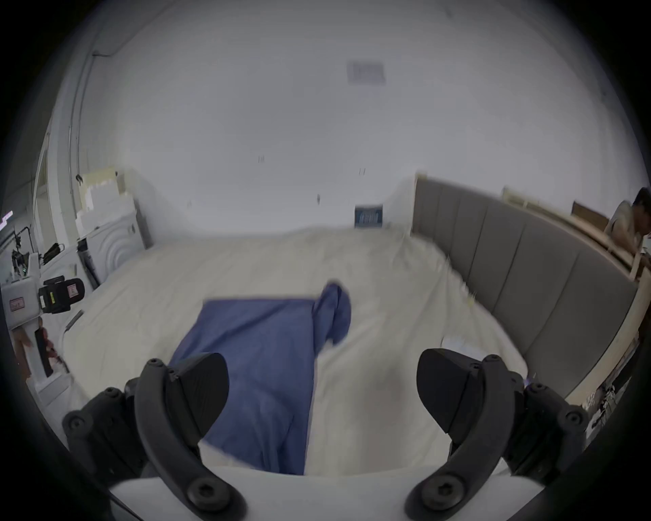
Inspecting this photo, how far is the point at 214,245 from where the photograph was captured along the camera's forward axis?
41.26 inches

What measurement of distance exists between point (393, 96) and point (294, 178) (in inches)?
31.62

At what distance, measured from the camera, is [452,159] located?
962 millimetres

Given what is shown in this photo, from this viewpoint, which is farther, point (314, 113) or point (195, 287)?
point (314, 113)

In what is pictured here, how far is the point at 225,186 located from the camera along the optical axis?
111.9 centimetres

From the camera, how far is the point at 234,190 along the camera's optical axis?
1130mm

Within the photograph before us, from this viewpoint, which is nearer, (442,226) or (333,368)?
(333,368)

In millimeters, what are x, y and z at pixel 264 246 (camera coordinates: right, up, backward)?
(-317, 76, -959)

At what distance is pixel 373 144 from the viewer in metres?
0.978

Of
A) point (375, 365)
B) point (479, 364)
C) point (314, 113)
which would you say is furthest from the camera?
point (314, 113)

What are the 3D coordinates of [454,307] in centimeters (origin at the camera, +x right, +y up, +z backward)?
(35.4, -12.8, -44.4)

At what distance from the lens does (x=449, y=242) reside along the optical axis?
0.645 metres

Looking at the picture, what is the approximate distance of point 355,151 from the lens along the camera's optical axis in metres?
1.006

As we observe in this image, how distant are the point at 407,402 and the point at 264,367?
0.298 m

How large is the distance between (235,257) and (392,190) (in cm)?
97.6

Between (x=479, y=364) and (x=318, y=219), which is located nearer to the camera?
(x=479, y=364)

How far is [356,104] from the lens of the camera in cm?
86.8

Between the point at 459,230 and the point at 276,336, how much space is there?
0.674 metres

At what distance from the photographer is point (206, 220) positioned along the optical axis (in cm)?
122.5

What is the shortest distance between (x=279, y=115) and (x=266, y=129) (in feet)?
0.389

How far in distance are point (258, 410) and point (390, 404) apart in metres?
0.245

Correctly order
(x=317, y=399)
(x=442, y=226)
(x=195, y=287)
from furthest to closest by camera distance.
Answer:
(x=442, y=226)
(x=195, y=287)
(x=317, y=399)

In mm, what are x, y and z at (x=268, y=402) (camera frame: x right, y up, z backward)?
(-109, -269, -293)
